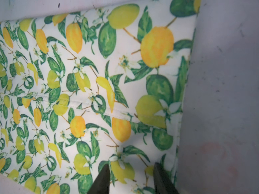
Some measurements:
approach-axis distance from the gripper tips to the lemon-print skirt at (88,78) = 4.9 cm
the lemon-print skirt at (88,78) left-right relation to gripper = left
